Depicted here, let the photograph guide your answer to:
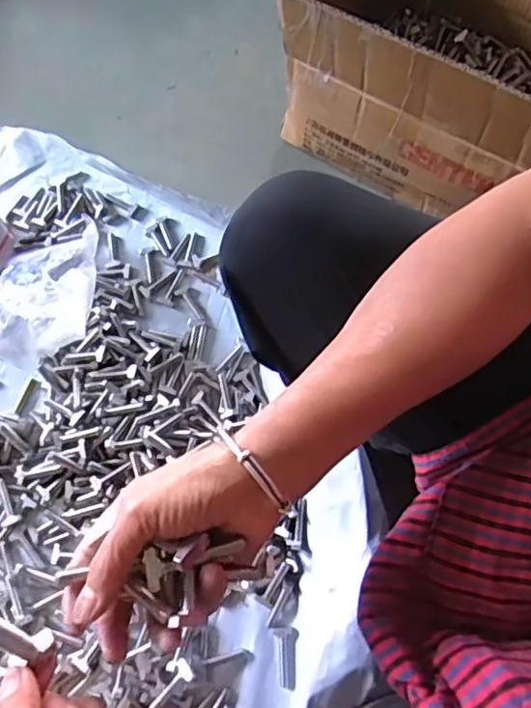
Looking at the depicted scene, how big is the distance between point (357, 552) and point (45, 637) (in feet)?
1.179

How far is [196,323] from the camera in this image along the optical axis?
2.454 feet

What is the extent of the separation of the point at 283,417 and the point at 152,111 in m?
0.679

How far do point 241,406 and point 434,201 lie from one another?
364 millimetres

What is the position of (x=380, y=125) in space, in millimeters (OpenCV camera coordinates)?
(142, -282, 681)

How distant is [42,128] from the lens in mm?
854

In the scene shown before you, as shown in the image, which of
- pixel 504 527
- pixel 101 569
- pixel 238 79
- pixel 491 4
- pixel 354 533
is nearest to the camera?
pixel 101 569

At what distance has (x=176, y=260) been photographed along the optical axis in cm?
78.2

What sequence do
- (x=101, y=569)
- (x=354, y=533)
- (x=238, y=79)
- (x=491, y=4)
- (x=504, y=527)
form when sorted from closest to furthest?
(x=101, y=569)
(x=504, y=527)
(x=354, y=533)
(x=491, y=4)
(x=238, y=79)

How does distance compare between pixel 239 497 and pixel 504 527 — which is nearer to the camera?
pixel 239 497

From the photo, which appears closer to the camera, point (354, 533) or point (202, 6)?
point (354, 533)

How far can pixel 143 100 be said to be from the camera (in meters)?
0.841

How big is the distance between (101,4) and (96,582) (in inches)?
36.45

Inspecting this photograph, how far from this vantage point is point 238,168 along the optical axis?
33.71 inches

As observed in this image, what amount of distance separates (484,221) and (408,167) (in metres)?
0.437

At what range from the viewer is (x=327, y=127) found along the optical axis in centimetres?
74.0

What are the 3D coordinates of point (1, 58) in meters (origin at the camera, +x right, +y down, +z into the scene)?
(-0.405, -0.455, 0.872)

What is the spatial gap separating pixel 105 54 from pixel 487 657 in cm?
91.6

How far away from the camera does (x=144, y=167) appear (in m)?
0.888

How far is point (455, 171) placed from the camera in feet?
2.203

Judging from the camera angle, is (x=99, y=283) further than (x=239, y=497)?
Yes

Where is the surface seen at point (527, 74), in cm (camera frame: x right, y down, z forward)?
(34.8, -37.0, 71.7)

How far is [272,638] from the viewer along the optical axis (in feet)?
2.121
